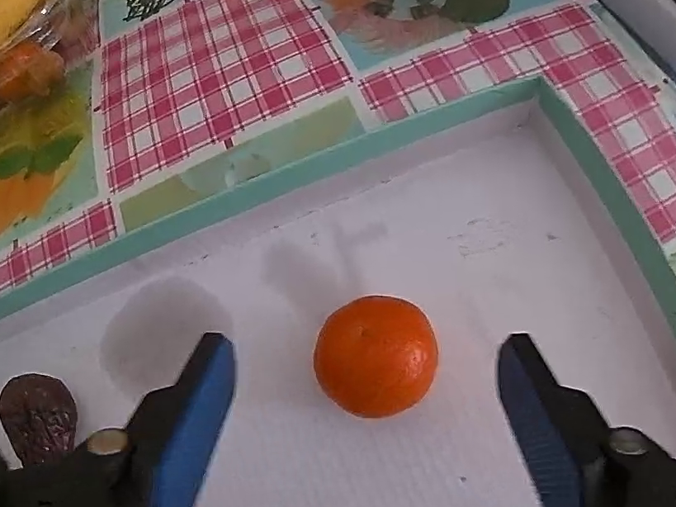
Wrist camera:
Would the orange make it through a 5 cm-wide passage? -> Yes.
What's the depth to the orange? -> Around 14.4 cm.
